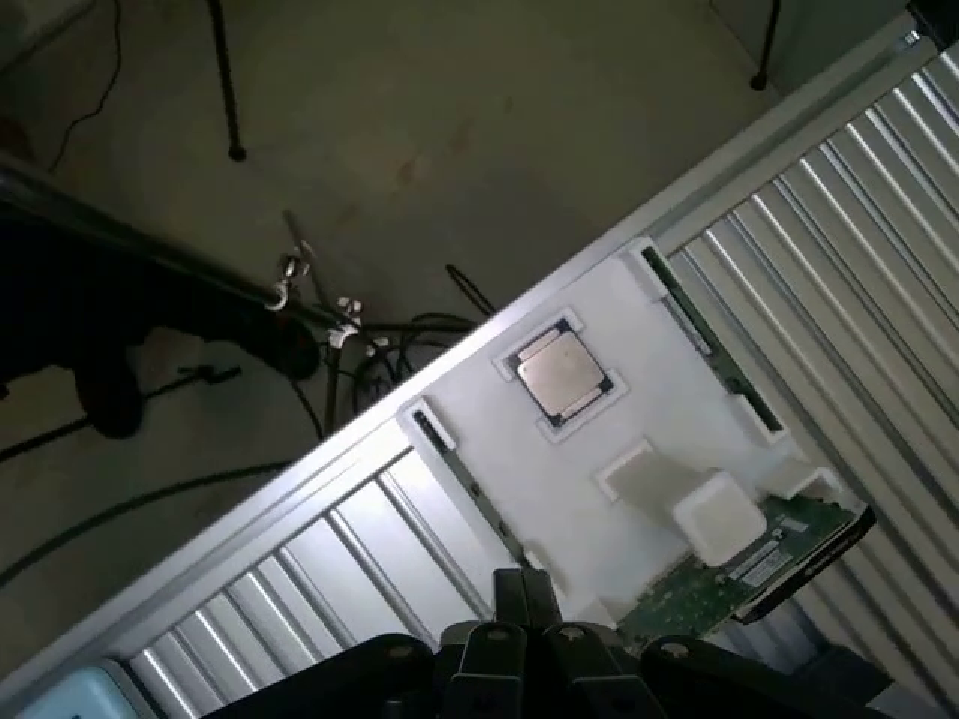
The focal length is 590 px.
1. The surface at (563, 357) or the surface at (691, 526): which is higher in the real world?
the surface at (691, 526)
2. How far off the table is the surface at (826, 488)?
approximately 4.3 centimeters
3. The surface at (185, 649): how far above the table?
approximately 0.0 centimeters
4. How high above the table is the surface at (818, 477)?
approximately 4.2 centimeters
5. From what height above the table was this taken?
approximately 37.4 centimeters
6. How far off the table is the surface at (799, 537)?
approximately 6.8 centimeters
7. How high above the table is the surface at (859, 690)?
approximately 4.8 centimeters
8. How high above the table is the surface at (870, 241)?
approximately 0.0 centimeters
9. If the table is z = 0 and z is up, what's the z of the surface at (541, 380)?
approximately 2.1 centimeters
